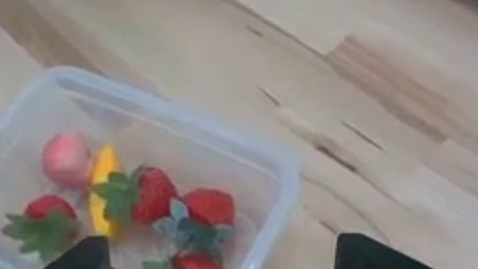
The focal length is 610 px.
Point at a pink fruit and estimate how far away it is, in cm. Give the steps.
Pixel: (64, 151)
Opposite edges: (66, 134), (66, 187)
Apparent size = 187 - 134 = 53 px
True size ≈ 3.1 cm
Depth = focal length · true size / apparent size = 610 · 3.1 / 53 = 35.7 cm
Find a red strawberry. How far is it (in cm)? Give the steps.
Pixel: (207, 202)
Opposite edges: (187, 207), (234, 207)
Apparent size = 234 - 187 = 47 px
True size ≈ 2.5 cm
Depth = focal length · true size / apparent size = 610 · 2.5 / 47 = 32.4 cm
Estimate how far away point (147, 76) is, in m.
0.41
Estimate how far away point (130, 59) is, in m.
0.42
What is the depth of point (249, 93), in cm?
38.9
